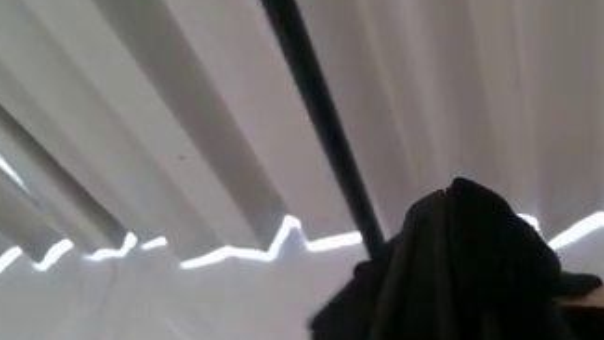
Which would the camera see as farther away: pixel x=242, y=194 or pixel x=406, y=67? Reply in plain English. pixel x=242, y=194
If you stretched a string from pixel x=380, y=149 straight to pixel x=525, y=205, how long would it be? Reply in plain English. My estimate is 0.34 m.
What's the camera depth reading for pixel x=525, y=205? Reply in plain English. Somewhere near 1.25 m.
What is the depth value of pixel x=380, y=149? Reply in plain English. 1.21 m or so.
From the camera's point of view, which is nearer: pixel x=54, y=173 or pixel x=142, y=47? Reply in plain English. I'd say pixel x=142, y=47.
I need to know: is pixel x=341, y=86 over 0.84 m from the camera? yep
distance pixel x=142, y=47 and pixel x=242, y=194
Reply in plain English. It's about 0.42 m.
